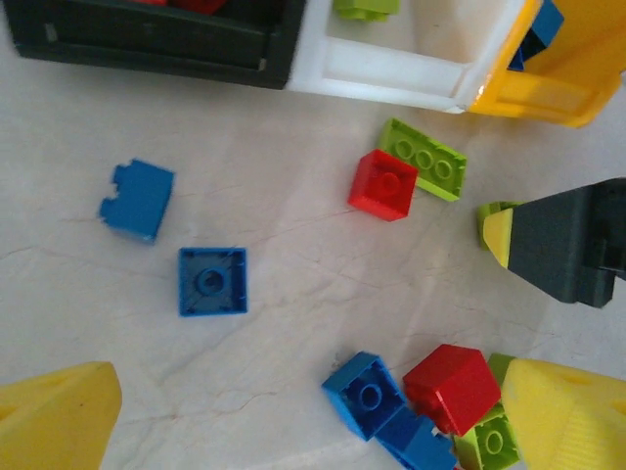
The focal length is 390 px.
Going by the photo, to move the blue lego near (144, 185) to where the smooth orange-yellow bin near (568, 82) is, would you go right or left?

right

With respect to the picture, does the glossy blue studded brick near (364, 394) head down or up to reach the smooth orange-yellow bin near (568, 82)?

up

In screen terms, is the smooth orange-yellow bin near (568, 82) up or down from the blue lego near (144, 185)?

up

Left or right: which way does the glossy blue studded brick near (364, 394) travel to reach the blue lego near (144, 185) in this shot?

left

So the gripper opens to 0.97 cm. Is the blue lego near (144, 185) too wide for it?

yes

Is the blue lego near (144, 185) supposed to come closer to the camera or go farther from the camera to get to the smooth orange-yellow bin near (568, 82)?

farther

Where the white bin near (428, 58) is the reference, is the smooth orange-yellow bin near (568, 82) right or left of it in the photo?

right

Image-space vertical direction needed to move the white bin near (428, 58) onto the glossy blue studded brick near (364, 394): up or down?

down

